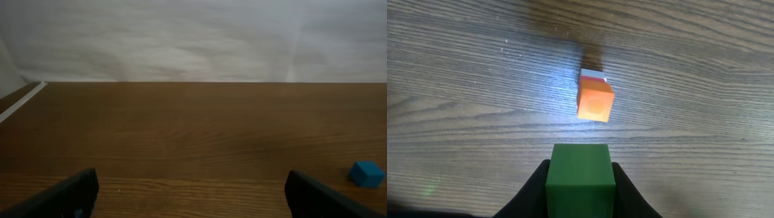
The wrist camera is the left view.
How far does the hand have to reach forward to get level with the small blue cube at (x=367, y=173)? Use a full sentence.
The axial distance from the jaws to the small blue cube at (x=367, y=173) is 154 mm.
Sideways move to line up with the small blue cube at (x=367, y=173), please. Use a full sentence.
Centering the tool tip on the small blue cube at (x=367, y=173) calls for a sideways translation of 246 mm to the right.
